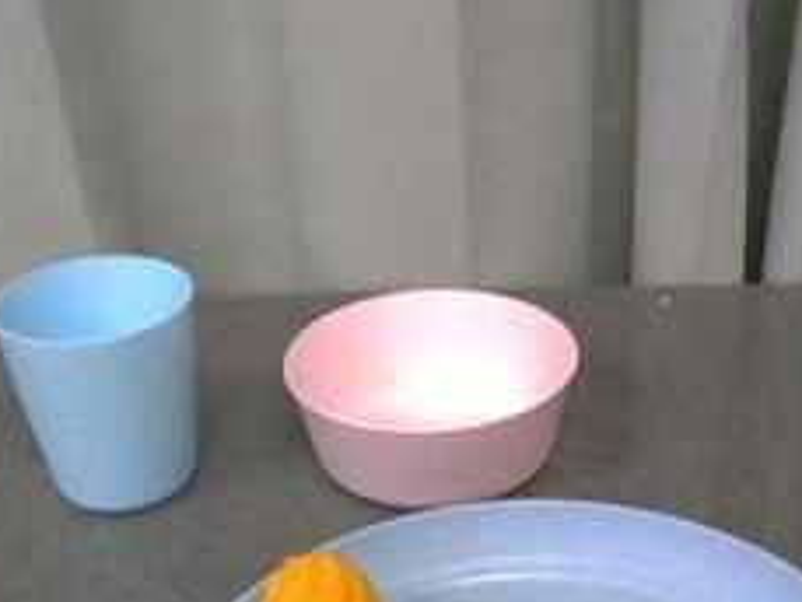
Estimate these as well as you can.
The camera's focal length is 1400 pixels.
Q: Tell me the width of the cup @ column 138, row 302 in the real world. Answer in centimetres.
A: 6.4 centimeters.
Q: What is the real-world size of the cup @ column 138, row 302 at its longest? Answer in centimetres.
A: 10.1 centimeters.
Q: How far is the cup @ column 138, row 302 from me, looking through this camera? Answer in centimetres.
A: 55.2 centimeters.
